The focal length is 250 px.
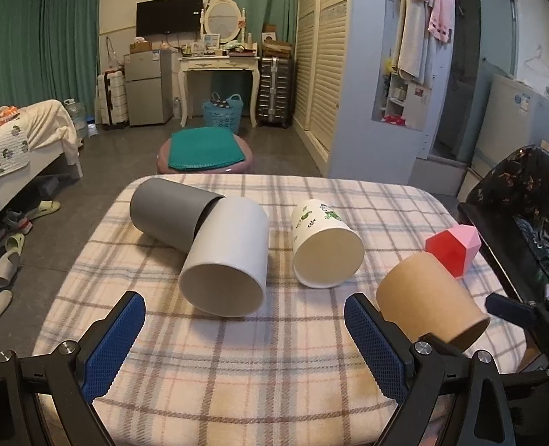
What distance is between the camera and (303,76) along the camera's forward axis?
2002 mm

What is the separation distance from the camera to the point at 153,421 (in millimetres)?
126

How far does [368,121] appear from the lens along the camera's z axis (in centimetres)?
129.3

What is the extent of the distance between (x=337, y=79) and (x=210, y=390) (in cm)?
153.0

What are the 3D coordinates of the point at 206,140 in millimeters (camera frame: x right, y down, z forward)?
(-189, -235, 674)

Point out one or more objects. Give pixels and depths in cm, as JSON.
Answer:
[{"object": "dark grey cup", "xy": [166, 212], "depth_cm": 23.8}, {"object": "green cushion", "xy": [203, 152], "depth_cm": 60.6}, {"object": "light grey cup", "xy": [229, 255], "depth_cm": 18.3}, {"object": "plaid-covered table", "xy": [236, 370], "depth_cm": 17.5}]

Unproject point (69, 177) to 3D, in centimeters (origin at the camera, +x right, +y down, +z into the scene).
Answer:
(-139.9, -32.6, 131.0)

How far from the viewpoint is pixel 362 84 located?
1157 millimetres

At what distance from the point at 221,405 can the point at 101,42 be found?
134.07 inches

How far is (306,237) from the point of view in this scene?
223 millimetres

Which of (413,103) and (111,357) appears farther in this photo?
(413,103)

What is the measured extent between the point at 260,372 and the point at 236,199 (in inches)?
6.34

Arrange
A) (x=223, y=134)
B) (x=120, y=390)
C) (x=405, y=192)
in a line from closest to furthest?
(x=120, y=390), (x=405, y=192), (x=223, y=134)

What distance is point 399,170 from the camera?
150.7cm

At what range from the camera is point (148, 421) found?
0.125m

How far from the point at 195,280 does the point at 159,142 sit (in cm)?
208.1

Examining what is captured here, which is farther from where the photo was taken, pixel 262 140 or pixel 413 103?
pixel 262 140

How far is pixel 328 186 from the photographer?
0.426 meters
